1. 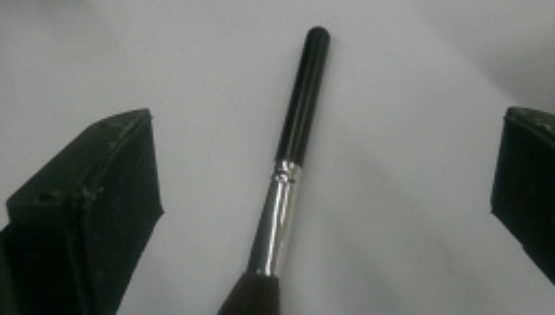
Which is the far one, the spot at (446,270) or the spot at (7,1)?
spot at (7,1)
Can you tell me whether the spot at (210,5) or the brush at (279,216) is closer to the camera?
brush at (279,216)
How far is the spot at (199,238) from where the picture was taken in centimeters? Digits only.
19.1
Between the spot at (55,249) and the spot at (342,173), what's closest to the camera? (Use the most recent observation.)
spot at (55,249)
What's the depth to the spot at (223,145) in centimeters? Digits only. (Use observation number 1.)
21.0
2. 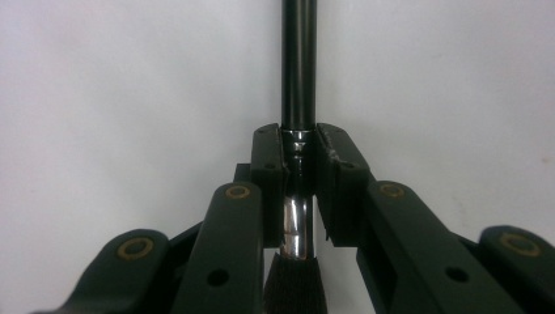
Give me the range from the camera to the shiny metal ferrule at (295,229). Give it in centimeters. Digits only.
9.3
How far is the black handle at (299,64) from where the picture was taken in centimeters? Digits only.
8.7
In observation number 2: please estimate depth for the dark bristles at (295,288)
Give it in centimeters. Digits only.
9.0
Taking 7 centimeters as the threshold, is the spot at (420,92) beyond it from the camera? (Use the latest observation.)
yes
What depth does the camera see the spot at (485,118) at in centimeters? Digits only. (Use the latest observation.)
10.3
